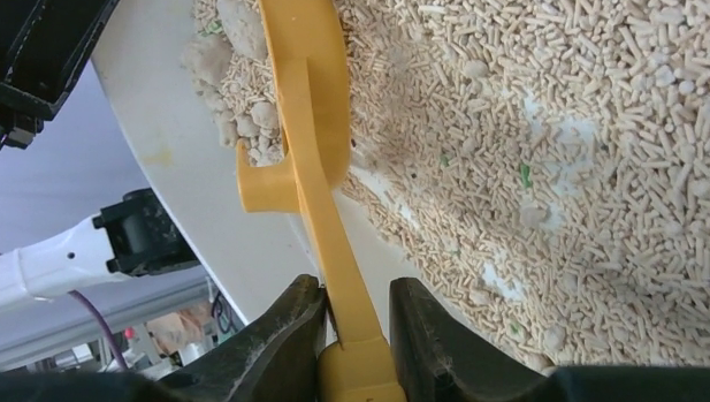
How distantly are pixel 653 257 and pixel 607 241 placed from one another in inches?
0.59

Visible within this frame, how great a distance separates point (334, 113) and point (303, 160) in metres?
0.036

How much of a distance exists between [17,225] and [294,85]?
0.739 m

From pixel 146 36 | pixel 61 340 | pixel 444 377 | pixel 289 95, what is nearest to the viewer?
pixel 444 377

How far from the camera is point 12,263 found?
477 millimetres

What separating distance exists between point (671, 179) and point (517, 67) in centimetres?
5.6

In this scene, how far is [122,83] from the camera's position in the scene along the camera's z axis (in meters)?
0.262

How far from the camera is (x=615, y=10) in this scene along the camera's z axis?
0.123 m

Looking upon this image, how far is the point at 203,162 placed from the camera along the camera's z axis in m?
0.273

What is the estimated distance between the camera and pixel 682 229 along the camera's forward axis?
0.122 metres

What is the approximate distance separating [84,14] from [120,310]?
2.165 feet

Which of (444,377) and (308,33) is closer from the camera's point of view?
(444,377)

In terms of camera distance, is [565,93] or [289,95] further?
[289,95]

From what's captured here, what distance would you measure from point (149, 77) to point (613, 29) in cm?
22.3

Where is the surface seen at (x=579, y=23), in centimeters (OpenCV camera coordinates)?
(6.0, -4.7, 13.2)

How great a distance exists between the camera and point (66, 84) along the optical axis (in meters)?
0.241

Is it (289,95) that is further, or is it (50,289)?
(50,289)

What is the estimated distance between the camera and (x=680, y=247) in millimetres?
124

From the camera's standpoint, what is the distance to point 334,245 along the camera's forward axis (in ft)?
0.434

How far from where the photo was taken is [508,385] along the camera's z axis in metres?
0.069

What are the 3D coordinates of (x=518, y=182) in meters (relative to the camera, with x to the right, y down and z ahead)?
(0.056, -0.006, 0.171)

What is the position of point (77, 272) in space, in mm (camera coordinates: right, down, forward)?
(-265, 69, 481)

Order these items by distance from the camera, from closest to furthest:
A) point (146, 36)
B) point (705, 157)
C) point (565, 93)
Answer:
point (705, 157) < point (565, 93) < point (146, 36)
